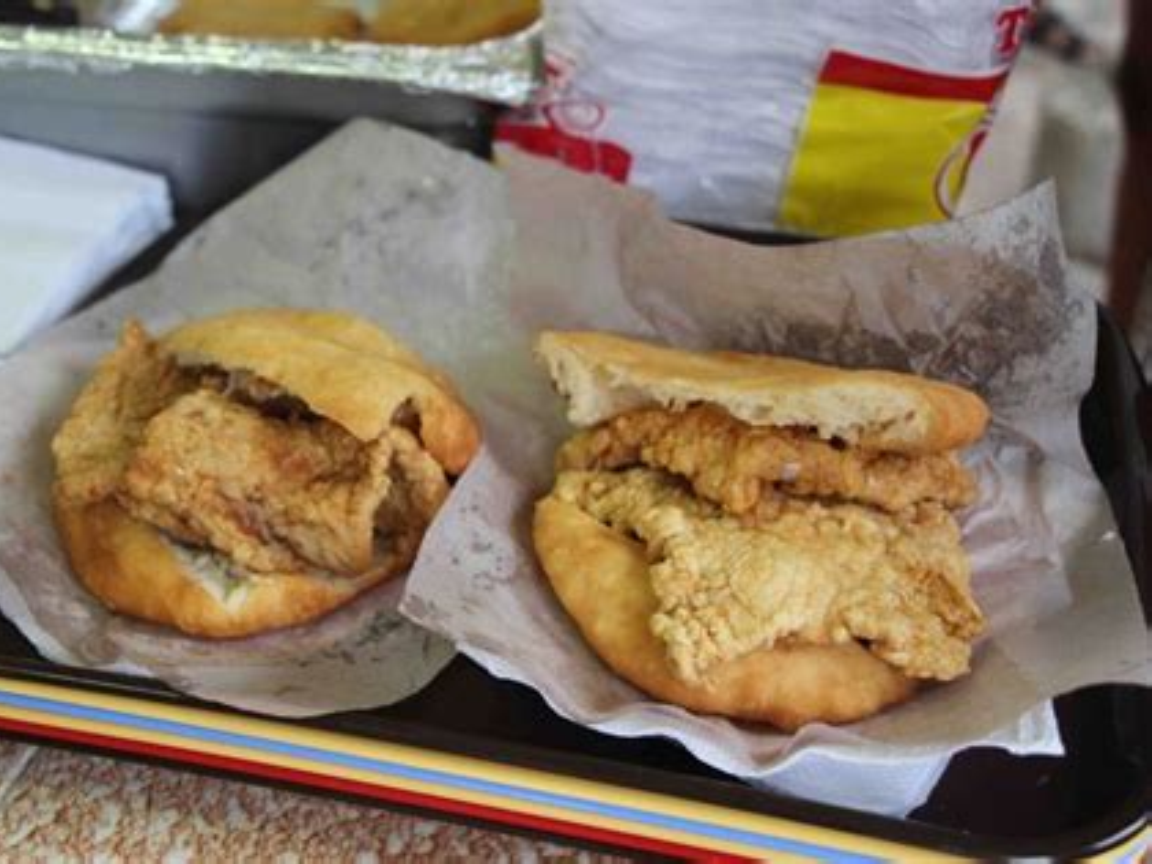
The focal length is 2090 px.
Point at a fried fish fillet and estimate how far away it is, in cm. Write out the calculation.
Position in the image: (788, 574)
Opposite edges: (558, 497), (980, 618)
Size in pixels = √((980 − 558)² + (618 − 497)²) = 439 px
Physical size ≈ 12.8 cm
Distance = focal length × physical size ÷ size in pixels = 2090 × 12.8 ÷ 439 = 60.9 cm
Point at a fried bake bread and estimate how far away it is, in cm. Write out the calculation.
Position in the image: (763, 393)
Opposite edges: (538, 355), (983, 421)
Size in pixels = √((983 − 538)² + (421 − 355)²) = 450 px
Physical size ≈ 13.6 cm
Distance = focal length × physical size ÷ size in pixels = 2090 × 13.6 ÷ 450 = 63.2 cm
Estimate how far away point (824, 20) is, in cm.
74.9
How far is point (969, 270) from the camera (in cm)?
68.2
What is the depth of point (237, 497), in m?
0.65
